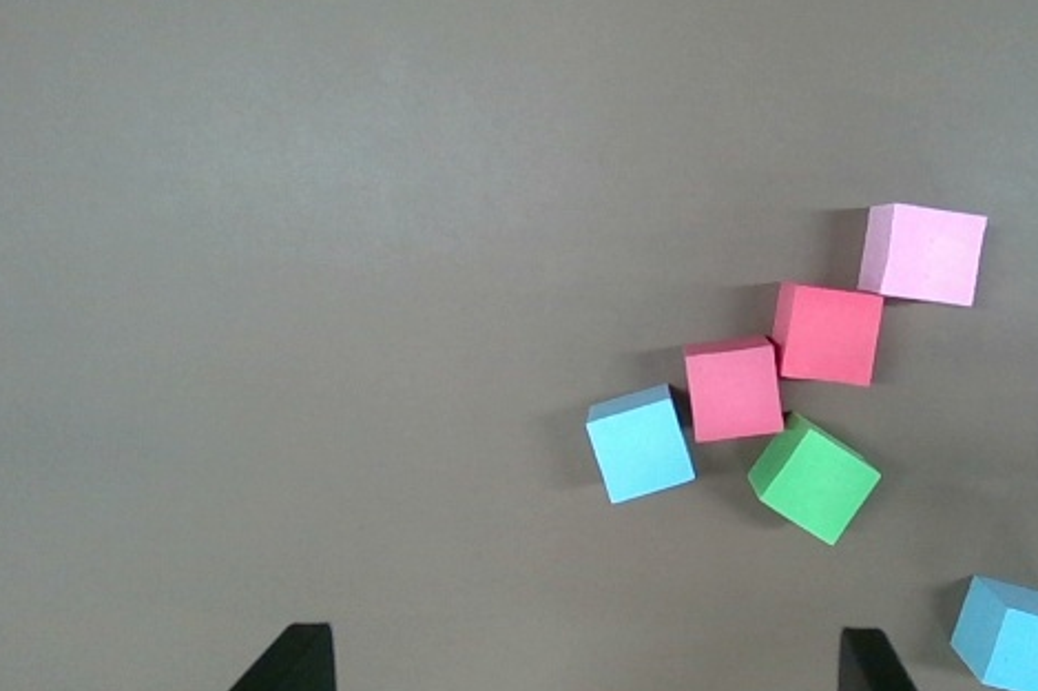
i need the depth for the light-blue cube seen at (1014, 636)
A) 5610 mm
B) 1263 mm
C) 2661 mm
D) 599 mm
D) 599 mm

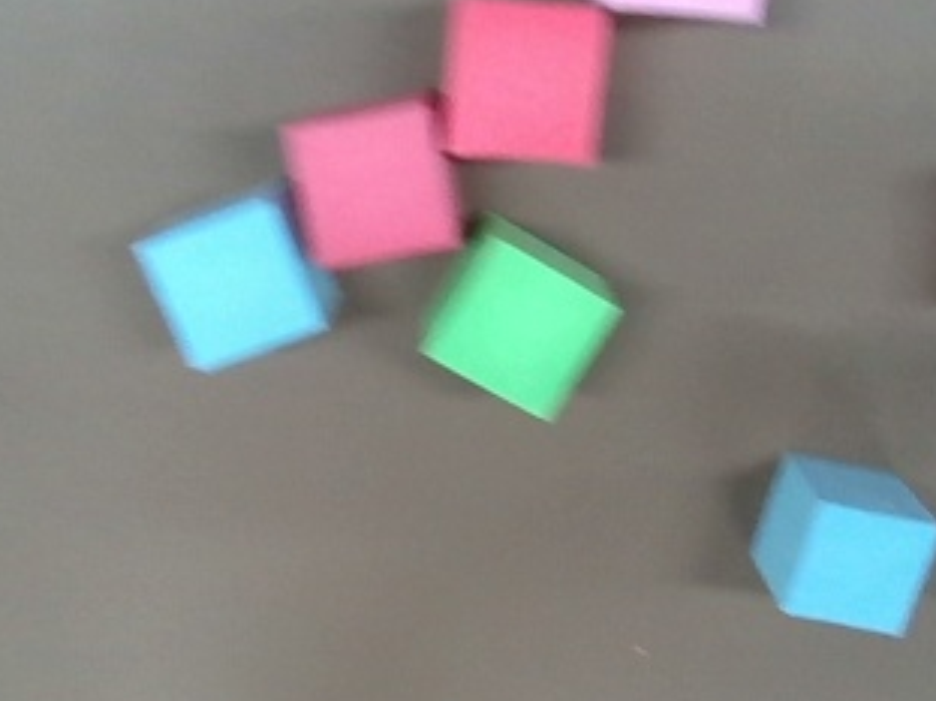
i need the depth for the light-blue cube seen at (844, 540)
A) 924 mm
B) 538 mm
B) 538 mm

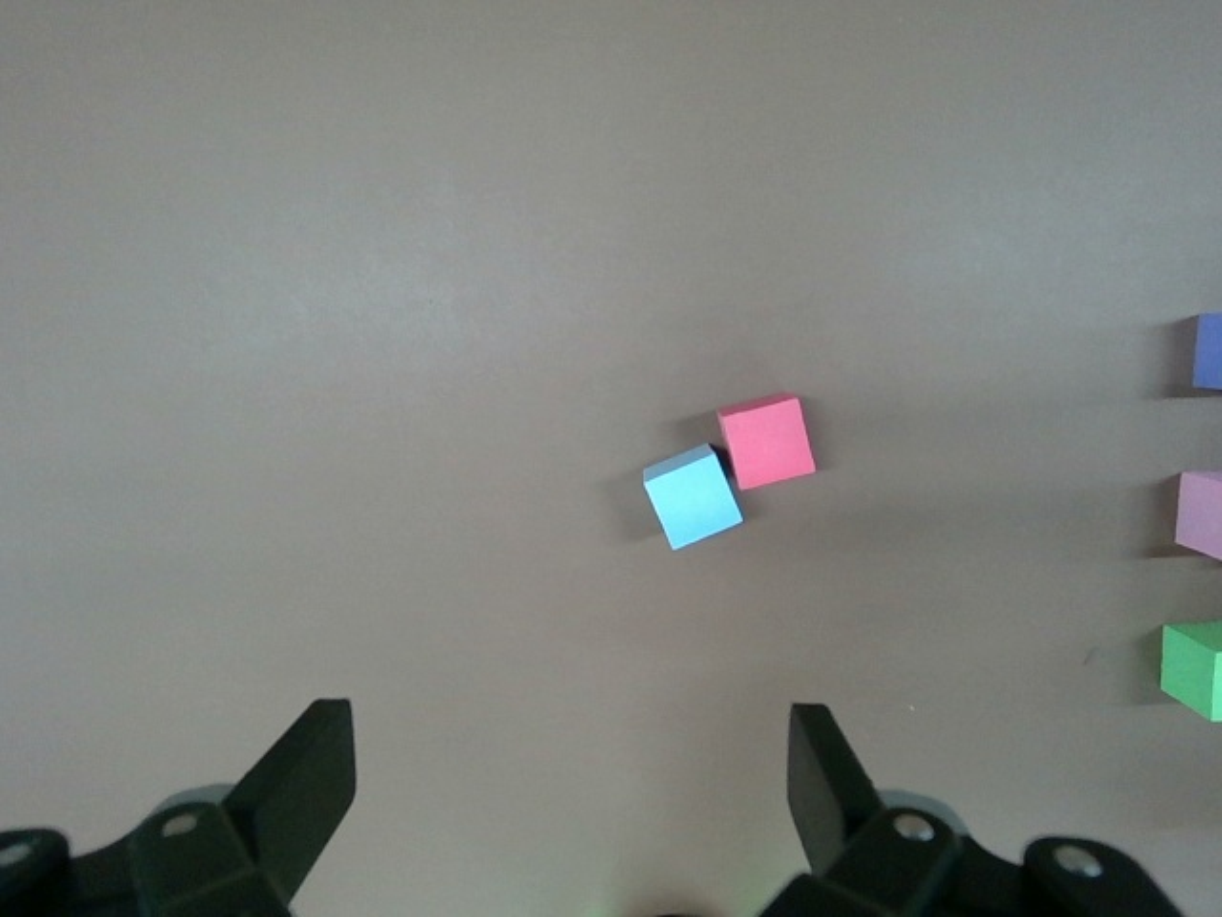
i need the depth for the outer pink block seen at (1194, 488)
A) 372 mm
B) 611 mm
B) 611 mm

